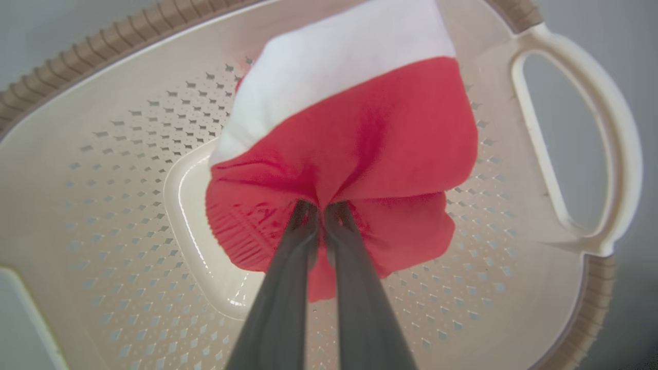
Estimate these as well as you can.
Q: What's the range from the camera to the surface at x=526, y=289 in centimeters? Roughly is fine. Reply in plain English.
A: The camera is 16 cm from the surface at x=526, y=289.
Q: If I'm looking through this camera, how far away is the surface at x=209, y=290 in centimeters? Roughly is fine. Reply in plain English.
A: Close to 24 cm.
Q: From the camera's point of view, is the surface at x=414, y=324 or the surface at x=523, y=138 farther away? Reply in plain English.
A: The surface at x=414, y=324.
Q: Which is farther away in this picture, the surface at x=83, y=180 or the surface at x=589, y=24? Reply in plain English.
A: The surface at x=589, y=24 is the more distant one.
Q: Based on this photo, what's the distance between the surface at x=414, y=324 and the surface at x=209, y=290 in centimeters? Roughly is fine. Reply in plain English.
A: My estimate is 18 cm.
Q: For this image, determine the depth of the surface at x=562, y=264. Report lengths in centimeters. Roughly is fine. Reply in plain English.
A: It's roughly 14 cm from the lens.
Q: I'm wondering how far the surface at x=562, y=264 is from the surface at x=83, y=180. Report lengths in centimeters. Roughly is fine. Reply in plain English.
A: About 30 cm.
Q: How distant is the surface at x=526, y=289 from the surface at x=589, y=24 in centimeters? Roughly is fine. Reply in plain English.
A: 29 cm or so.
